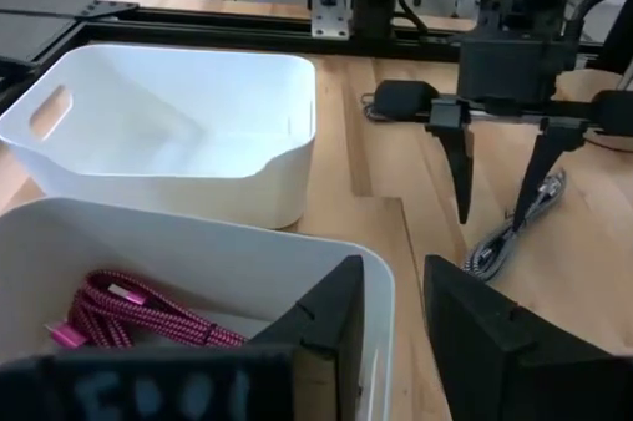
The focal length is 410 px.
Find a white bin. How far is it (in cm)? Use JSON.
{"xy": [178, 138], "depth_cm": 38.1}
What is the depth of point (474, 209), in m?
0.367
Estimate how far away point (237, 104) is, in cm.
38.2
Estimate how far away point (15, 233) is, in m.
0.202
